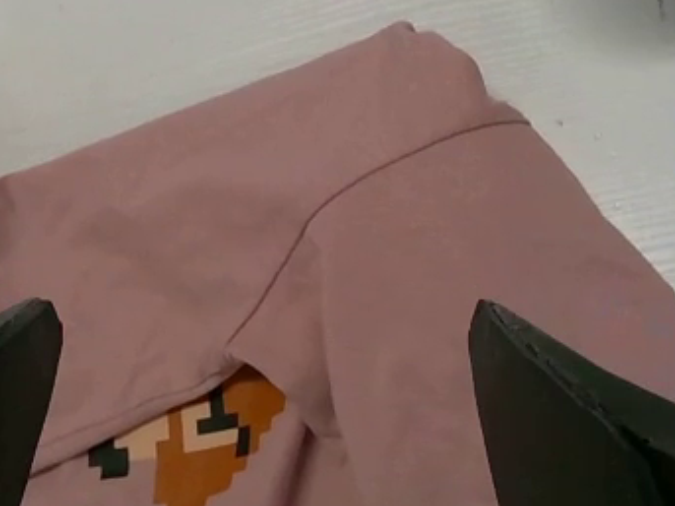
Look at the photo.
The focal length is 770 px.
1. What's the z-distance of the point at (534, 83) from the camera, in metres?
0.332 meters.
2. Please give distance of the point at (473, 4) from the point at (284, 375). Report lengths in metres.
0.186 meters.
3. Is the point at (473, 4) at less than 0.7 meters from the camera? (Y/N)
Y.
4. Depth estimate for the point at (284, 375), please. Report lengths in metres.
0.312 meters.
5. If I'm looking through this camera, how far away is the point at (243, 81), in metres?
0.376 meters.
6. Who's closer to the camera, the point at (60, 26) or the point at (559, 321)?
The point at (559, 321).
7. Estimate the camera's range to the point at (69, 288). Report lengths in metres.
0.370 meters.
